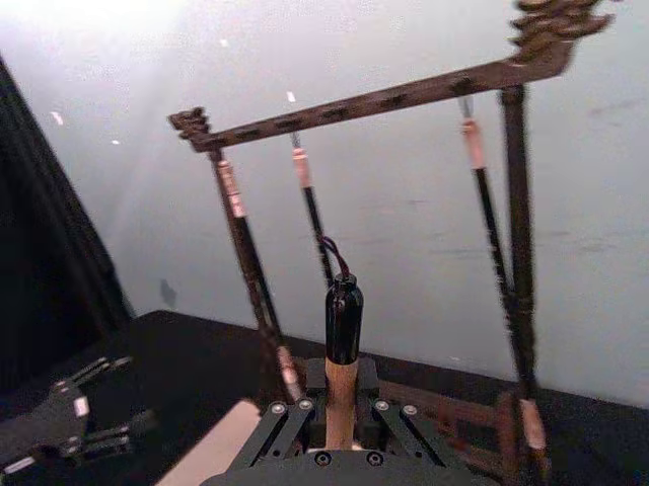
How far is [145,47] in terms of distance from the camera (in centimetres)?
57.1

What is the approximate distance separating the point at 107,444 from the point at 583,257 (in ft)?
1.52

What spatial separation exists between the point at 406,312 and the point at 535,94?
28.5 cm

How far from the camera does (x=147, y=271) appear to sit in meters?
0.87

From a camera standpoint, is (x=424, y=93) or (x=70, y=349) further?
(x=70, y=349)

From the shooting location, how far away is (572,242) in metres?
0.36

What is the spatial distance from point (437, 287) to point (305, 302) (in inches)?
8.61

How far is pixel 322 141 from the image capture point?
0.47 metres

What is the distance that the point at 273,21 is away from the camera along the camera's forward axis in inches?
17.26

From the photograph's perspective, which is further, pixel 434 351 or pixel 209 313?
pixel 209 313

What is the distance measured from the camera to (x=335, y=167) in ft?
1.56

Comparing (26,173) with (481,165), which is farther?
(26,173)

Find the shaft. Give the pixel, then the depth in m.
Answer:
(342, 389), 0.144 m

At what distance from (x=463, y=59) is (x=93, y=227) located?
0.88 m

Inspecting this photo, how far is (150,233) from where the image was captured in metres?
0.79

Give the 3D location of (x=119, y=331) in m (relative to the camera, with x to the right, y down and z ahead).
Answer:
(-0.434, 0.189, 0.848)

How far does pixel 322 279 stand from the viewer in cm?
56.7

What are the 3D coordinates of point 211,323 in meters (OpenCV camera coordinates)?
(-0.213, 0.154, 0.767)
